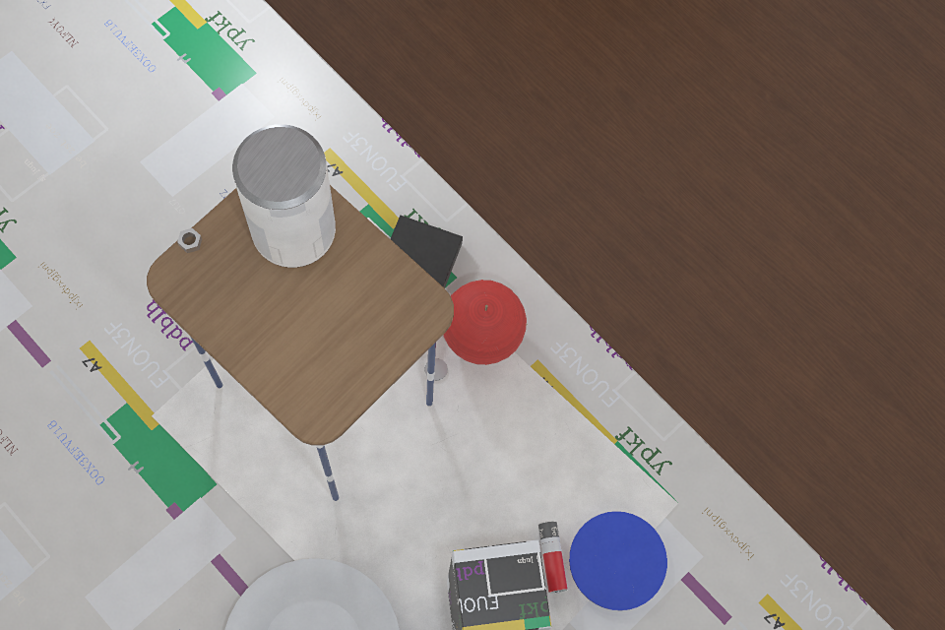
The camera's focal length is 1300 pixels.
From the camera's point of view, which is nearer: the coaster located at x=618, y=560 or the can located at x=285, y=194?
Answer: the can
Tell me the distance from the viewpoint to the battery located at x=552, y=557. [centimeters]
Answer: 123 centimeters
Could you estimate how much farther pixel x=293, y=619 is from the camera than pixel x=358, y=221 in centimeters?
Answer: 18 centimeters
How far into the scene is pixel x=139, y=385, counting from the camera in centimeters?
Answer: 129 centimeters
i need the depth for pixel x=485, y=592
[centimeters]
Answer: 104 centimeters
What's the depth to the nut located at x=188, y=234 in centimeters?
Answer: 102 centimeters
